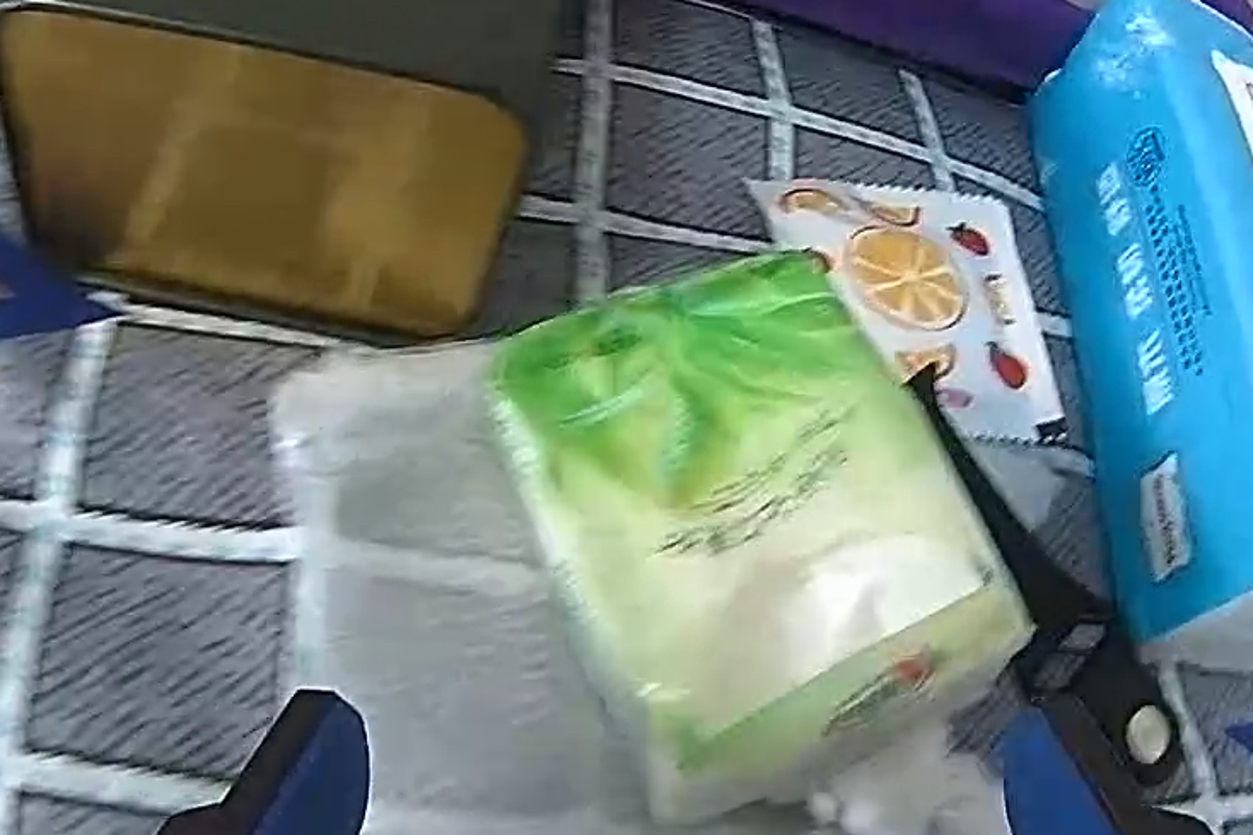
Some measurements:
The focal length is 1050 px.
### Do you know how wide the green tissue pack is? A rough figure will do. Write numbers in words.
Two inches

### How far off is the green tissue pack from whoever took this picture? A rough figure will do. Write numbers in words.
Six inches

